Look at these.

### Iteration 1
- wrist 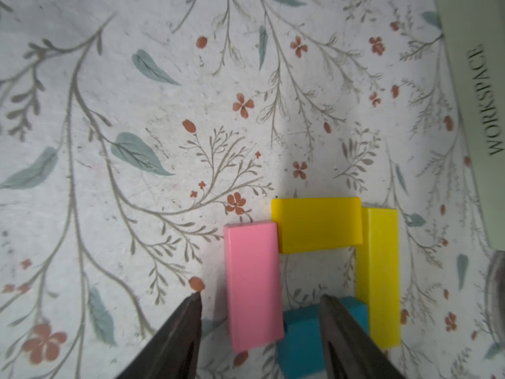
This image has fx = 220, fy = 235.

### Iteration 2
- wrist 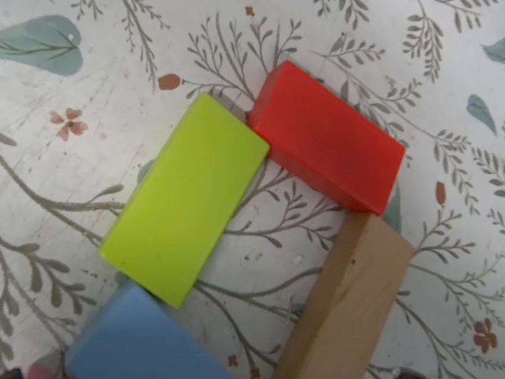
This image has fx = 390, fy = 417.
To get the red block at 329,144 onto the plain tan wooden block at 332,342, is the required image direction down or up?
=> down
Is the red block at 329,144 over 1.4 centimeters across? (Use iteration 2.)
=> yes
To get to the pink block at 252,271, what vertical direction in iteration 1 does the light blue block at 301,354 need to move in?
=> up
